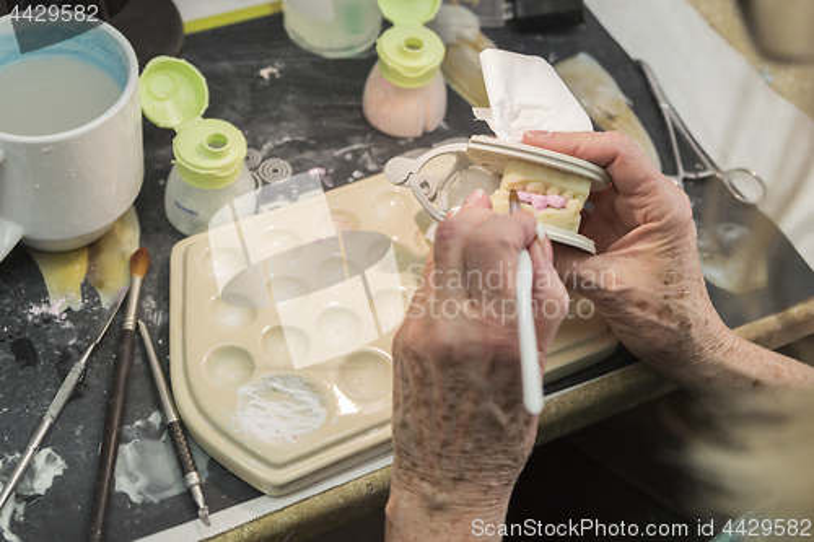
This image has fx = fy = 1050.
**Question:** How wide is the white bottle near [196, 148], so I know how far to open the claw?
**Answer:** approximately 4.3 centimetres

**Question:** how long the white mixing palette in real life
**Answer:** approximately 25.3 centimetres

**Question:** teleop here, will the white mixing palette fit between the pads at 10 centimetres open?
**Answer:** no

